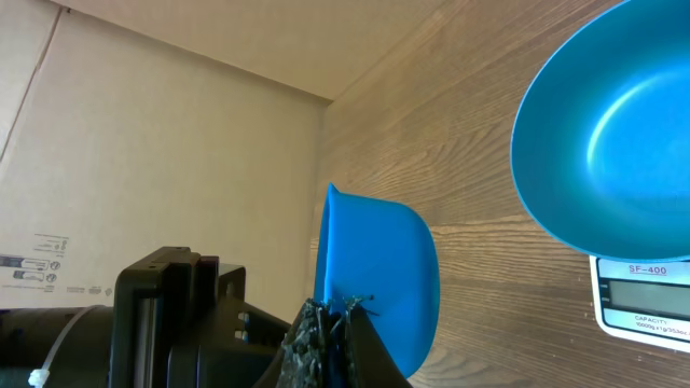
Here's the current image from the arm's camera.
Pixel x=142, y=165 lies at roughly 74.8 centimeters from the camera.
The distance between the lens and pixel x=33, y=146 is 66.0 centimeters.
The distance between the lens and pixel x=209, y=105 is 81.3 centimeters.
